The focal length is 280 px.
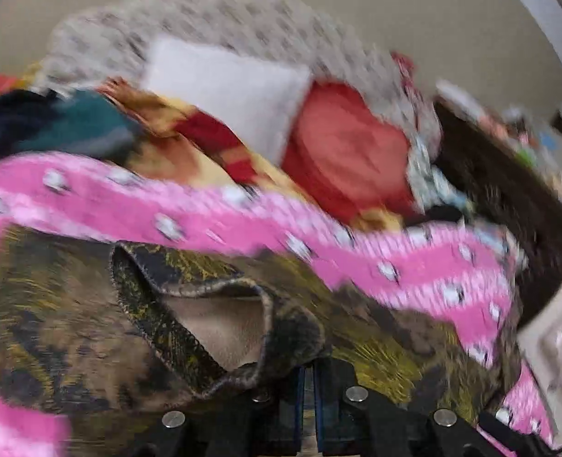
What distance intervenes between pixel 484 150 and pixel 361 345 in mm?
993

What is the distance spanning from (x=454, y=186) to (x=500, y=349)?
0.77m

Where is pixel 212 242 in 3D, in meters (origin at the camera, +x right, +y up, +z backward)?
(-0.088, -0.016, -0.358)

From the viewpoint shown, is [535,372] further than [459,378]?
Yes

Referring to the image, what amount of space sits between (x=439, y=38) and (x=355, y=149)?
0.82 m

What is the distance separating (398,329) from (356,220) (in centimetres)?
37.4

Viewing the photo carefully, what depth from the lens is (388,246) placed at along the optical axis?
51.4 cm

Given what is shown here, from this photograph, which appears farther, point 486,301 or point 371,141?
point 371,141

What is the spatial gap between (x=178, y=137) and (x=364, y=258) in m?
0.42

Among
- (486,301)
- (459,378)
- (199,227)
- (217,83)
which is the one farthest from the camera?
(217,83)

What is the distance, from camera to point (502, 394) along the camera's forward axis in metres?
0.27

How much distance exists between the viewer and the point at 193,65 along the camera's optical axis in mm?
567

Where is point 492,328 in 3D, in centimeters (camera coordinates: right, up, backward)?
(39.5, -17.6, -39.7)

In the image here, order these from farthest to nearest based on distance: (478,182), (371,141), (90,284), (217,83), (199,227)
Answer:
(478,182) → (371,141) → (217,83) → (199,227) → (90,284)

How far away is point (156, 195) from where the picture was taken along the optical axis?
376mm

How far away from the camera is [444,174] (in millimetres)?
1018

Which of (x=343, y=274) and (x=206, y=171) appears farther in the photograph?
(x=206, y=171)

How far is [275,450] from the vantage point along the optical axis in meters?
0.06

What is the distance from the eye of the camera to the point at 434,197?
76.1 centimetres

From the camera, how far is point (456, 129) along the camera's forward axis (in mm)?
962

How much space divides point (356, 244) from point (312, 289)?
8.17 inches

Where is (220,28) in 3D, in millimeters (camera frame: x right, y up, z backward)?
(-169, 528, -595)

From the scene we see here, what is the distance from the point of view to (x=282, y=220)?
413 mm
